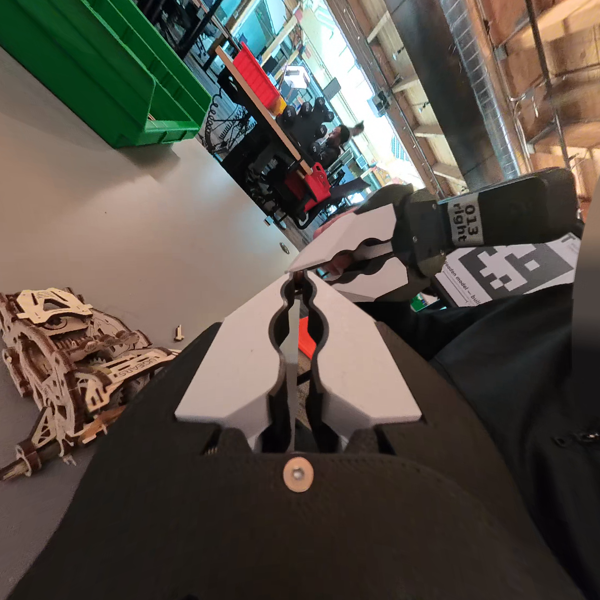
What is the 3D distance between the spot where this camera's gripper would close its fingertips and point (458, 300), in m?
0.629

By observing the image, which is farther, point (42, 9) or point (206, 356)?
point (42, 9)

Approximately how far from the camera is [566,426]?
0.199 meters

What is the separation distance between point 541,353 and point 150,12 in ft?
14.863

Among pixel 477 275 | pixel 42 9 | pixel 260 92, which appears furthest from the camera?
pixel 260 92

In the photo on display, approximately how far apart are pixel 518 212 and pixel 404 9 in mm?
4467

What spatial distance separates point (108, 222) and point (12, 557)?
0.800 ft

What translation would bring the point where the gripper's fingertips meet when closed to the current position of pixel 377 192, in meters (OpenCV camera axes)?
(0.057, -0.063, 0.033)

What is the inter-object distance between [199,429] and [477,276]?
29.07 inches

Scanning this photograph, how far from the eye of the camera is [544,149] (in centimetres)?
317.9

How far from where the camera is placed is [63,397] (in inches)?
4.83

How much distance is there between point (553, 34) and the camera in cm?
230.8

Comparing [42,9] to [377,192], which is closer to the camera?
[377,192]

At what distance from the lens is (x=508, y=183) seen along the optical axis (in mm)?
168

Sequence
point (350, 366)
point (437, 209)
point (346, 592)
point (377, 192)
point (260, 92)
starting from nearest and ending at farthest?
1. point (346, 592)
2. point (350, 366)
3. point (377, 192)
4. point (437, 209)
5. point (260, 92)

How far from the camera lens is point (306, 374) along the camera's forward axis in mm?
849

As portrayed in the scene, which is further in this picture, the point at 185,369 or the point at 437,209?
the point at 437,209

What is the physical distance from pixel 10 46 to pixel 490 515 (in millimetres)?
507

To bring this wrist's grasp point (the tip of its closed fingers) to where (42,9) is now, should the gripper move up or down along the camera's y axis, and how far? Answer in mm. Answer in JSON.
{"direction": "up", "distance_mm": 266}

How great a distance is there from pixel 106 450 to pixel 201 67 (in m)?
5.981

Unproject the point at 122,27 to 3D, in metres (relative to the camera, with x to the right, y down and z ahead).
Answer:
(-0.275, -0.421, 0.390)

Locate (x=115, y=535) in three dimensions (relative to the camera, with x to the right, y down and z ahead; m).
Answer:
(-0.031, 0.039, 0.042)

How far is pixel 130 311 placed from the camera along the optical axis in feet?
0.710

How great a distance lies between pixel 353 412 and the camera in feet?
0.212

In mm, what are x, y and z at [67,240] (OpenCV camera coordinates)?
(-192, -49, 208)

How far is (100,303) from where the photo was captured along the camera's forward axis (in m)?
0.200

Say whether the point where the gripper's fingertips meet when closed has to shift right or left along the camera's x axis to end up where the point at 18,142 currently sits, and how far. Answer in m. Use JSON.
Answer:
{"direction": "left", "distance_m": 0.248}
